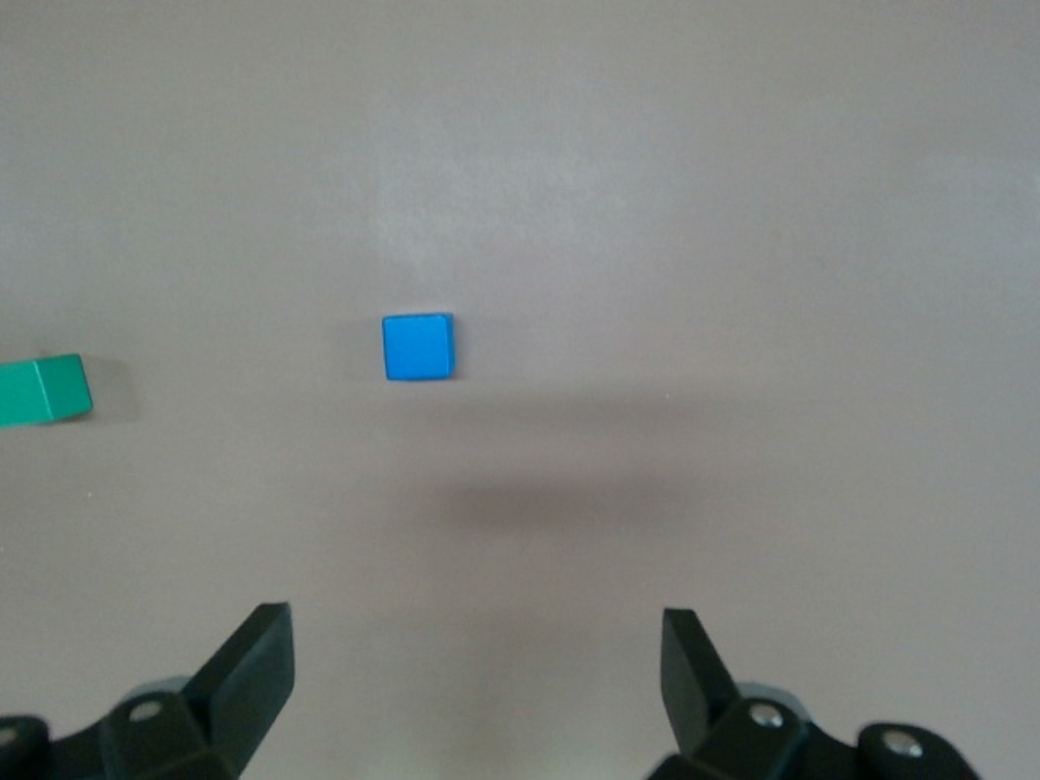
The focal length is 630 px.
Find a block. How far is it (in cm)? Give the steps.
Pixel: (41, 390)
Opposite edges: (38, 360), (47, 421)
Size in pixels = √((47 - 38)² + (421 - 360)²) = 62 px
Real size ≈ 4.9 cm
Distance from the camera = focal length × real size / size in pixels = 630 × 4.9 / 62 = 49.8 cm
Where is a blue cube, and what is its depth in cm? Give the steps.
Pixel: (416, 340)
Opposite edges: (384, 346), (454, 346)
Size in pixels = 454 - 384 = 70 px
Real size ≈ 5.4 cm
Distance from the camera = focal length × real size / size in pixels = 630 × 5.4 / 70 = 48.6 cm
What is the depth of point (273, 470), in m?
0.552
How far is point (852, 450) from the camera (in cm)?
55.1
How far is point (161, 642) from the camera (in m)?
0.580
